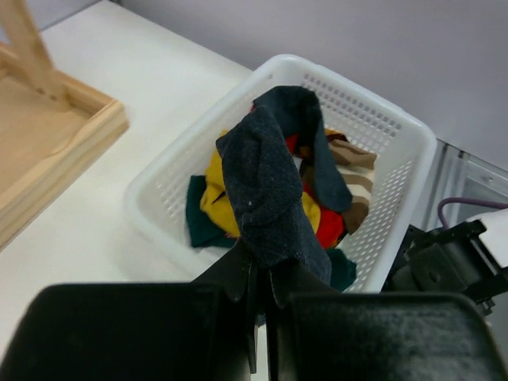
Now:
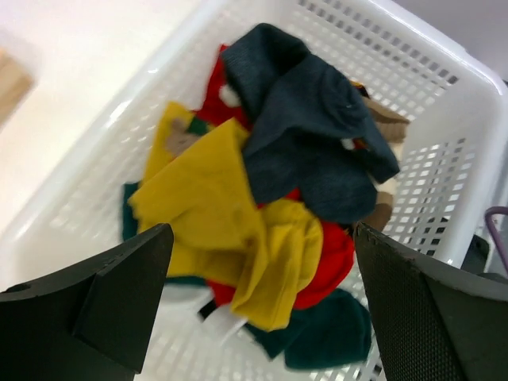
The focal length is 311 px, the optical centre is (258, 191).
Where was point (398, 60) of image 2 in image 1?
[363, 117]
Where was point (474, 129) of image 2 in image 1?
[414, 154]
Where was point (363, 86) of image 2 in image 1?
[344, 135]
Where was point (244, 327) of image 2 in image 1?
hidden
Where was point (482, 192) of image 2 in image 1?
[419, 183]
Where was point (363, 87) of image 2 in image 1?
[344, 136]
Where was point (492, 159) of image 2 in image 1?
[424, 166]
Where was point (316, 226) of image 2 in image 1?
[314, 207]
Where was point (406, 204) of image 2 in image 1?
[377, 205]
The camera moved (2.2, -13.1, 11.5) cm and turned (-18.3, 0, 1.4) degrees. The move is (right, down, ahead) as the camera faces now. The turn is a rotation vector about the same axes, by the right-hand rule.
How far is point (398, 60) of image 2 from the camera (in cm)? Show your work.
Match in image 1: (363, 117)
Lens distortion: small
With the camera's turn undone = (363, 117) rotated by (18.3, 0, -1.4) degrees = (375, -4)
Parallax in y = -4 - 60 = -64 px
Pixels from centre = -4 - 191 = -195 px
Depth = (focal length · move down - pixels from centre · move ahead) / parallax = (311 · (-13.1) - (-195) · 11.5) / (-64) = (-4074.1 - (-2242.5)) / (-64) = -1831.6 / (-64) = 28.6 cm
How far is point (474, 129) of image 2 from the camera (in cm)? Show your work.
Match in image 1: (414, 154)
Lens distortion: small
With the camera's turn undone = (414, 154) rotated by (18.3, 0, -1.4) degrees = (427, 41)
Parallax in y = 41 - 129 = -88 px
Pixels from centre = 41 - 191 = -150 px
Depth = (focal length · move down - pixels from centre · move ahead) / parallax = (311 · (-13.1) - (-150) · 11.5) / (-88) = (-4074.1 - (-1725)) / (-88) = -2349.1 / (-88) = 26.7 cm
